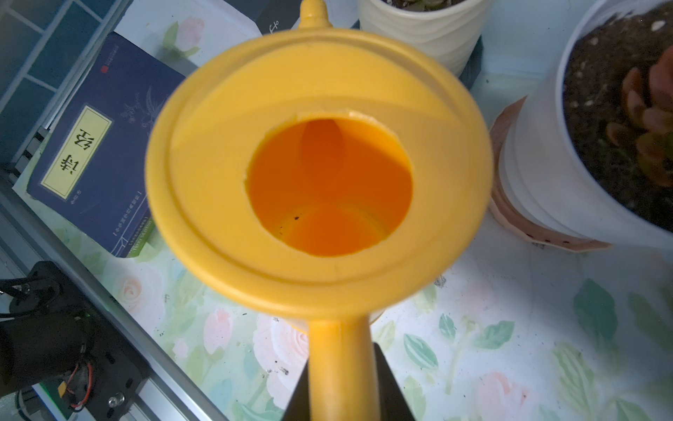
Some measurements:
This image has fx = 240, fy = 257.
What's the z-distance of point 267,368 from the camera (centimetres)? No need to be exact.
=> 24 centimetres.
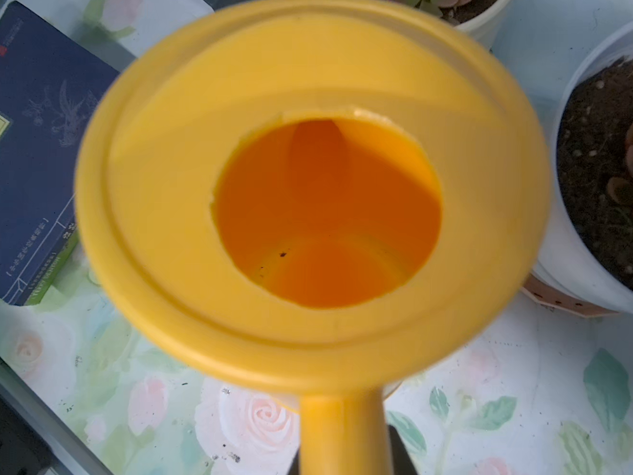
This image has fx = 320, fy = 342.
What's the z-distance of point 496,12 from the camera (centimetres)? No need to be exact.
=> 17 centimetres.
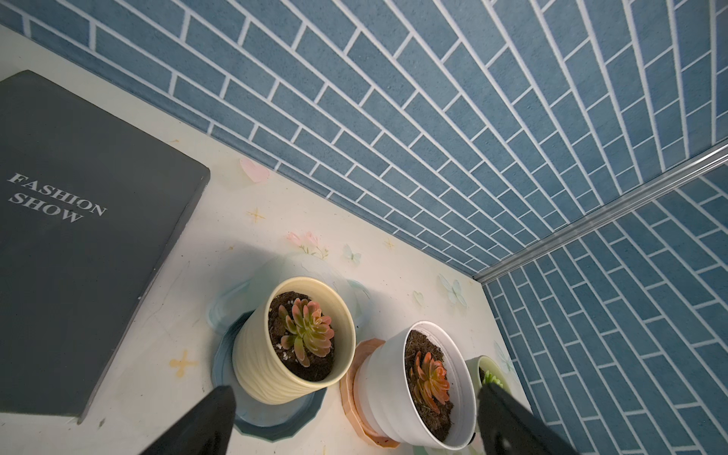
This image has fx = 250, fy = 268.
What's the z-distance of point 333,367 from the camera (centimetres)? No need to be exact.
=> 26 centimetres.
